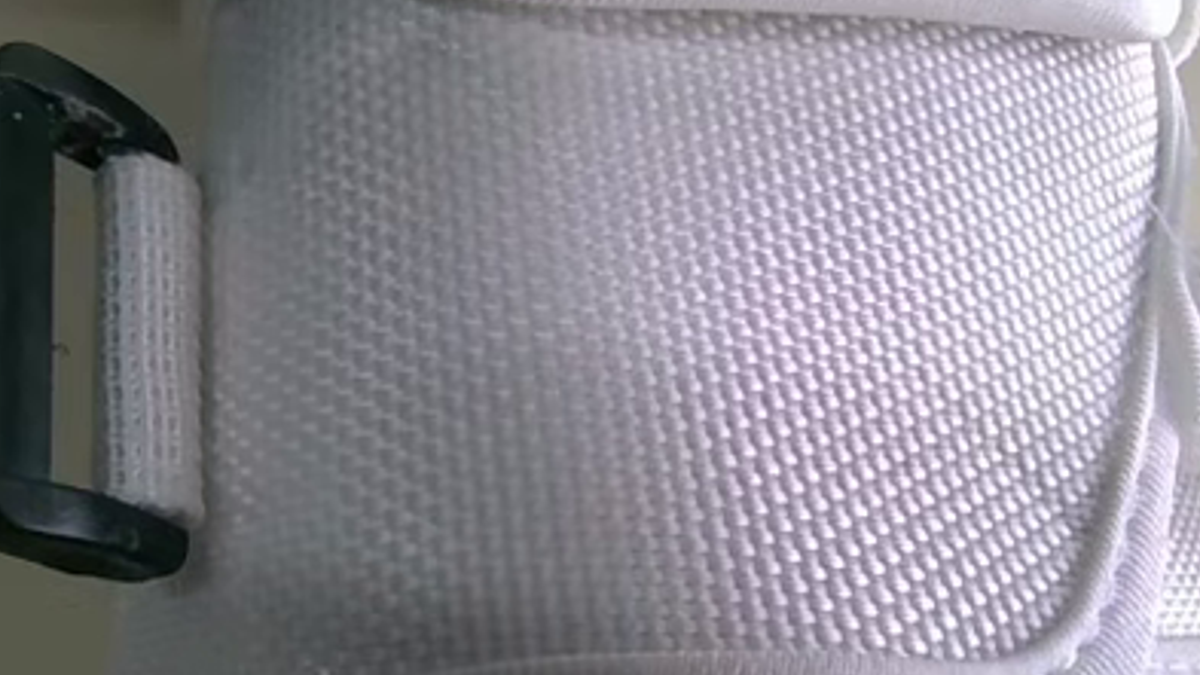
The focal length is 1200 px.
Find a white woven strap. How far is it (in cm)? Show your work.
Position in the image: (148, 200)
Endpoints: (151, 157), (151, 508)
Apparent size = 508 - 157 = 351 px
True size ~ 2.3 cm
Distance from the camera = focal length * true size / apparent size = 1200 * 2.3 / 351 = 7.9 cm
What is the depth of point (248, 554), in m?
0.07
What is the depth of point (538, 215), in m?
0.07
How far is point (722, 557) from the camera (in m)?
0.07
